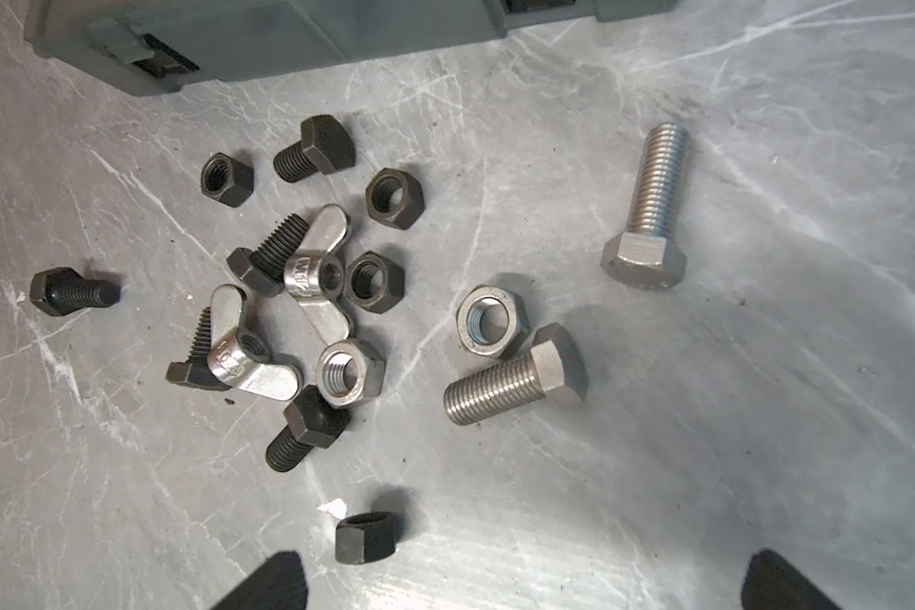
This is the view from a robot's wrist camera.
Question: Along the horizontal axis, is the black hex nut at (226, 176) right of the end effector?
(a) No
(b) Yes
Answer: (a) No

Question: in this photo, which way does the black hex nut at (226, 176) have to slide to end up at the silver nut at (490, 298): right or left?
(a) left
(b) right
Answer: (b) right

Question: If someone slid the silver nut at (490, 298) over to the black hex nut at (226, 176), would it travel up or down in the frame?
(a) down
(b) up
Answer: (b) up

